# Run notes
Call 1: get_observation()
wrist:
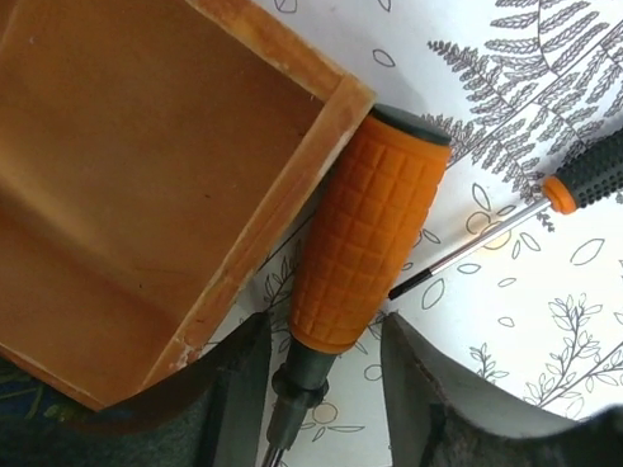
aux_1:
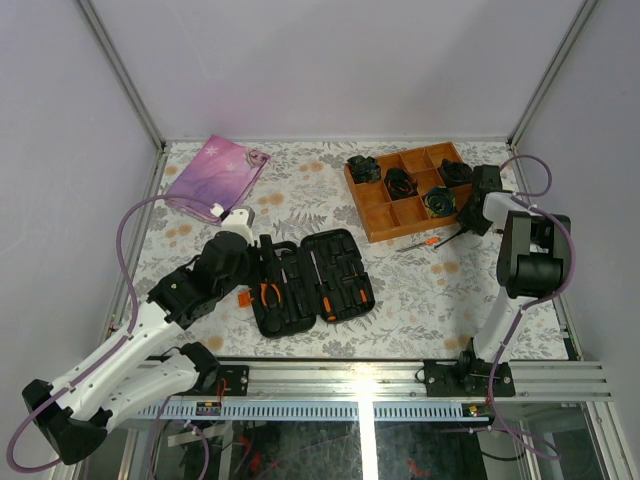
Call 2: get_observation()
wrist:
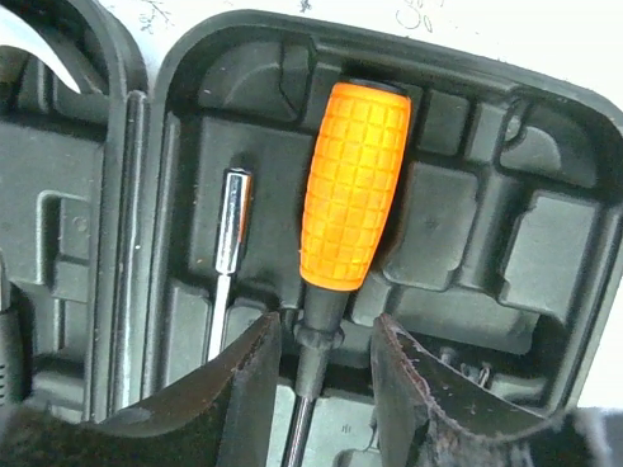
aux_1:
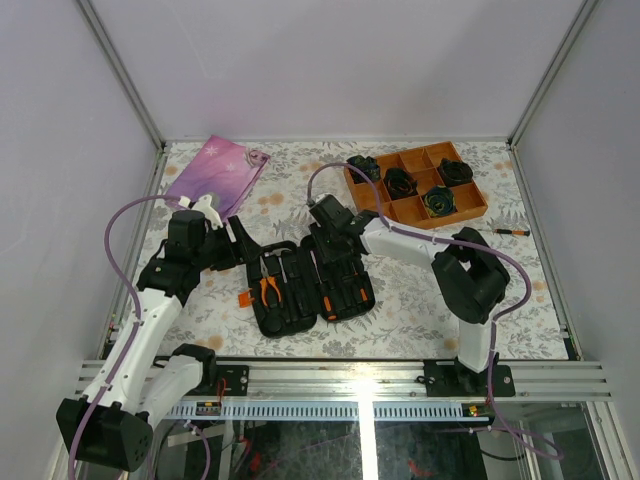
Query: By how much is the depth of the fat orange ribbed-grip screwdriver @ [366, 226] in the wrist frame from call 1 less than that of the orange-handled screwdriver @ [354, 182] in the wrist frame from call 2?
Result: 0.028 m.
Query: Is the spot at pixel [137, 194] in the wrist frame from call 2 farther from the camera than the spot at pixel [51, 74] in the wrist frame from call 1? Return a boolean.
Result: True
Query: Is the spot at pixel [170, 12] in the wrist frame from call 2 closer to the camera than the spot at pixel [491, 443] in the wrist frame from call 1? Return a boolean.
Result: False
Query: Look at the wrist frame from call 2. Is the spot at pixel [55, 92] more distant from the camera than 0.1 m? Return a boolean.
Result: True
